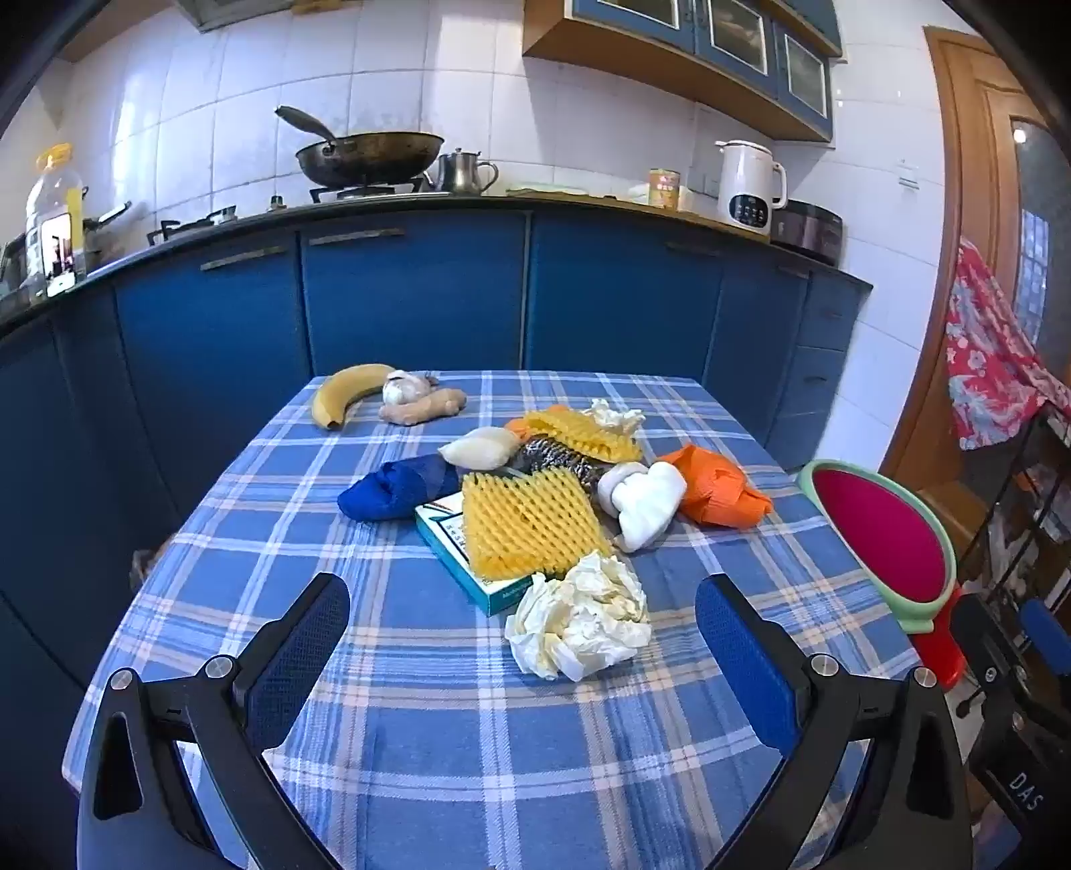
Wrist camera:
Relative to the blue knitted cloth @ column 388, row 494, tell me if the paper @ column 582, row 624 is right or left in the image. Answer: Right.
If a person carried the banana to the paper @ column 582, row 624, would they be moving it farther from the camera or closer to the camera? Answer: Closer.
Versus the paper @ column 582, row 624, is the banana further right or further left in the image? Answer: Left.
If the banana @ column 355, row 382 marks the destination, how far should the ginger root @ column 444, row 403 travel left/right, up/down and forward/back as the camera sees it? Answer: 11.4 centimetres to the left / 3.1 centimetres up / 2.7 centimetres forward.
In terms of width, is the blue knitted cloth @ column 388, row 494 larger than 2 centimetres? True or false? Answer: True.
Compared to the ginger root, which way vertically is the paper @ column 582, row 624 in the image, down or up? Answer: Down.
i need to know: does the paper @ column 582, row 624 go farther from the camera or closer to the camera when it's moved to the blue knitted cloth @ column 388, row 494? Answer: Farther.
